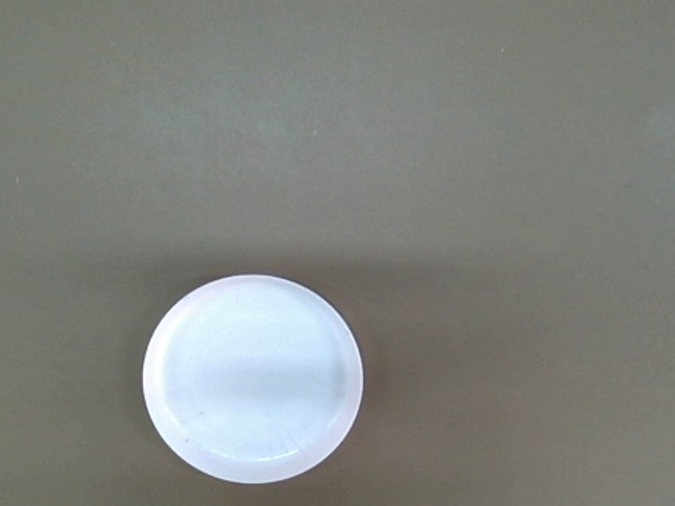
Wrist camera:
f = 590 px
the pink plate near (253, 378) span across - 19cm.
